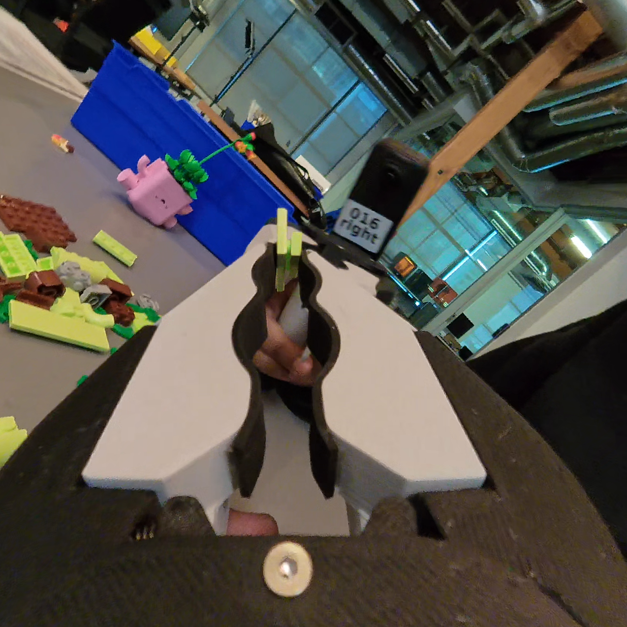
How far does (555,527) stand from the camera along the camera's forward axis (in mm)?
62

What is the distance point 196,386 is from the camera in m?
0.080

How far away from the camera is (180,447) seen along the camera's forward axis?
6.9 cm

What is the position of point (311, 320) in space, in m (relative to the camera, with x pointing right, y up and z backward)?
(-0.001, -0.001, -0.112)

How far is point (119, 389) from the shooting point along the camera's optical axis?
3.10 inches

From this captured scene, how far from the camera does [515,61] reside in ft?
11.971

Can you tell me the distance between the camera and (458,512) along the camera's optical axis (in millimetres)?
63

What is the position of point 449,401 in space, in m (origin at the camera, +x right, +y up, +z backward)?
(0.025, -0.016, -0.080)

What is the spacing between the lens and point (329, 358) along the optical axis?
0.103 metres

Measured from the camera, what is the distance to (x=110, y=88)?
0.426m

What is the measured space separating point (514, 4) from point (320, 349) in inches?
173.61

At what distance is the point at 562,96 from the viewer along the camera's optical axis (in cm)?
274.4

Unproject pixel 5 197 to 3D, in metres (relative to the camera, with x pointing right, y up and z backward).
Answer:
(-0.189, 0.072, -0.237)
